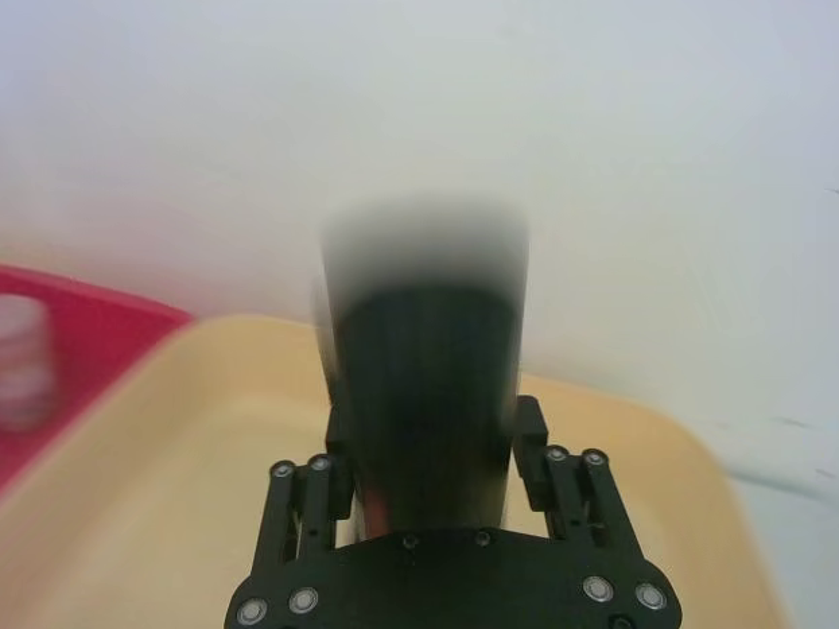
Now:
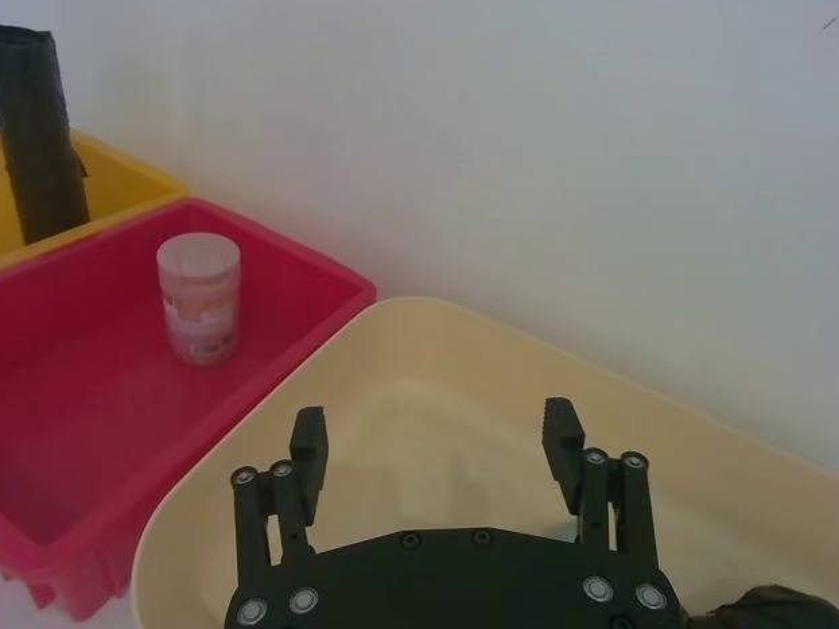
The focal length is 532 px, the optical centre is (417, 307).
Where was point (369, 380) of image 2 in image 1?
[202, 409]
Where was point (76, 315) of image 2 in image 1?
out of view
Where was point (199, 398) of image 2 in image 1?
[17, 463]
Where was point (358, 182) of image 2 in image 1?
[164, 223]
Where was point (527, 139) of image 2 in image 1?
[304, 160]
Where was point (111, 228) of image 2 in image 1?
out of view
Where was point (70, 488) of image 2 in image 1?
out of view
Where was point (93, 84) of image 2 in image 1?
out of view
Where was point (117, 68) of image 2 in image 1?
out of view
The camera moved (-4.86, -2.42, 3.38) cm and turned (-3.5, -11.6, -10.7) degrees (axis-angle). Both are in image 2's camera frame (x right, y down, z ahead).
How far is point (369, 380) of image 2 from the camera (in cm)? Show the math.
Match in image 1: (202, 409)
Lens distortion: small
Without the rotation = (202, 409) rotated by (3.5, 11.6, 10.7) degrees = (309, 342)
Shift in x = 309 - 369 = -60 px
Pixels from centre = 309 - 417 = -108 px
Depth = (focal length * move right - pixels from centre * move ahead) / shift = (532 * (-4.86) - (-108) * 3.38) / (-60) = (-2585.52 - (-365.04)) / (-60) = -2220.48 / (-60) = 37.0 cm
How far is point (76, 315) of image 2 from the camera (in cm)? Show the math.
Match in image 1: out of view, so can't triangulate
Depth: about 34.6 cm
